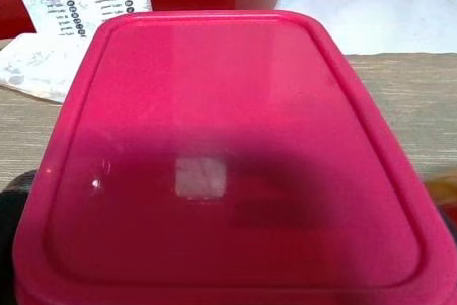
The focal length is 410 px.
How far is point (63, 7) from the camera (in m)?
0.214
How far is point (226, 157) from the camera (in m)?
0.071
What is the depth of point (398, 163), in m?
0.066
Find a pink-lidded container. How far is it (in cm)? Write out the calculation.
Pixel: (236, 209)
Edge pixels: (35, 181), (423, 184)
Span in the image = sqrt((423 - 35)**2 + (184 - 181)**2) = 388 px
Actual span ~ 6.1 cm
Distance from the camera = focal length * actual span / span in the image = 410 * 6.1 / 388 = 6.4 cm
